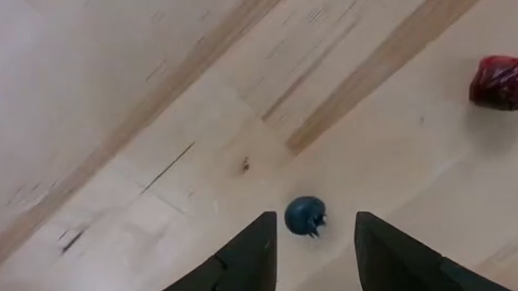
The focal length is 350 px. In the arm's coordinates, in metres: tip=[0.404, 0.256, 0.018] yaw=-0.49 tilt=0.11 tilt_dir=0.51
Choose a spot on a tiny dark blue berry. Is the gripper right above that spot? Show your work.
Tiny dark blue berry: at (305, 215)
Spot straight below the gripper: (315, 210)
Gap right in the picture ≈ -0.004 m
Gap up in the picture ≈ -0.002 m
Picture right, in the arm's axes = (cos(yaw), sin(yaw)) = (cos(-0.49), sin(-0.49)) = (0.882, -0.471)
Picture up, in the arm's axes = (-sin(yaw), cos(yaw)) = (0.471, 0.882)
Move = gap right × picture right + gap up × picture up = -0.004 × (0.882, -0.471) + (-0.002) × (0.471, 0.882) = (-0.004, 0.000) m
Goal = tip + move = (0.404, 0.256) + (-0.004, 0.000) = (0.400, 0.256) m
Length of the move = √((-0.004)² + 0.000²) = 0.004 m
Lined up (within 0.02 m)? 0.004 < 0.02, so yes
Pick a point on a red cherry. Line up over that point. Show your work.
Red cherry: at (504, 83)
Spot straight below the gripper: (315, 210)
Gap right in the picture ≈ 0.059 m
Gap up in the picture ≈ 0.044 m
Picture right, in the arm's axes = (cos(yaw), sin(yaw)) = (cos(-0.49), sin(-0.49)) = (0.882, -0.471)
Picture up, in the arm's axes = (-sin(yaw), cos(yaw)) = (0.471, 0.882)
Move = gap right × picture right + gap up × picture up = 0.059 × (0.882, -0.471) + 0.044 × (0.471, 0.882) = (0.073, 0.011) m
Goal = tip + move = (0.404, 0.256) + (0.073, 0.011) = (0.477, 0.267) m
Length of the move = √(0.073² + 0.011²) = 0.074 m
Lined up to begin with (within 0.02 m)? 0.074 ≥ 0.02, so no
